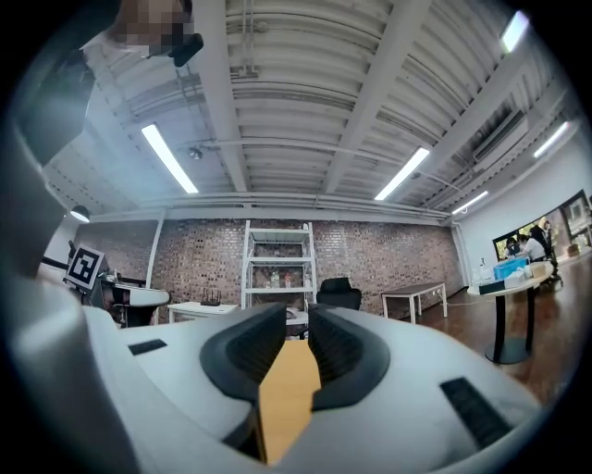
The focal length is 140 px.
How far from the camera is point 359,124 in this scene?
1.284 meters

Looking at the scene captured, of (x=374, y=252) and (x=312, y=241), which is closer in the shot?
(x=312, y=241)

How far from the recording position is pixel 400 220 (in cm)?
321.7

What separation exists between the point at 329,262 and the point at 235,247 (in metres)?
1.814

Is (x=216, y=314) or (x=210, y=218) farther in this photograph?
(x=210, y=218)

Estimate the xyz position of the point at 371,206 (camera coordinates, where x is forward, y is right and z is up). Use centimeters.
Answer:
(277.1, 159.5, 60.8)

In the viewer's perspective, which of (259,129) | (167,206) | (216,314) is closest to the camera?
(216,314)

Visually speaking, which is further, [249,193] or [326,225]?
[326,225]

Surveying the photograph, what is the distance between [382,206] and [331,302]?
2.502 m

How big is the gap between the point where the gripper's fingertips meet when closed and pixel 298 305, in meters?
2.430

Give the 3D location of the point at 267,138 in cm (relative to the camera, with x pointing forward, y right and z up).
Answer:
(173.6, -41.4, 137.4)

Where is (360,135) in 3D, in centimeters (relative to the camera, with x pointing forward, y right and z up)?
(141.6, 77.3, 121.8)

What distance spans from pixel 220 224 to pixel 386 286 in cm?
368.7

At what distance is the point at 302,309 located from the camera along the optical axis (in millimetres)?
2228

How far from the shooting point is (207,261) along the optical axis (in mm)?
2362

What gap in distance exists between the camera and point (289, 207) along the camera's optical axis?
9.600 ft

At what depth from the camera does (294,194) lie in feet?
7.878

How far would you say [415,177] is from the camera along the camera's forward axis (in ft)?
5.622

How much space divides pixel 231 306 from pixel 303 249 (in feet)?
5.001

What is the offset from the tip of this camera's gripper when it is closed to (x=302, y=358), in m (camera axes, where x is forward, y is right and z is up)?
(0.402, 0.030, -0.501)

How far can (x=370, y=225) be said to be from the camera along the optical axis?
120.25 inches

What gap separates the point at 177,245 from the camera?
7.760 ft

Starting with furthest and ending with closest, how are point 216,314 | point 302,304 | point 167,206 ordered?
point 167,206 → point 302,304 → point 216,314

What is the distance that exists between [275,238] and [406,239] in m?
3.298

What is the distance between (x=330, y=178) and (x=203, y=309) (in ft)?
8.858

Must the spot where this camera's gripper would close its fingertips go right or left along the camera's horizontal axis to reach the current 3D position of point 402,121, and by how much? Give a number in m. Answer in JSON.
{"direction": "right", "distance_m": 1.484}

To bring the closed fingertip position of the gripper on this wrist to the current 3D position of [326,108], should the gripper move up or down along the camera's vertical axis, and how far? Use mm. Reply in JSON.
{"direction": "up", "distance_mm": 1582}
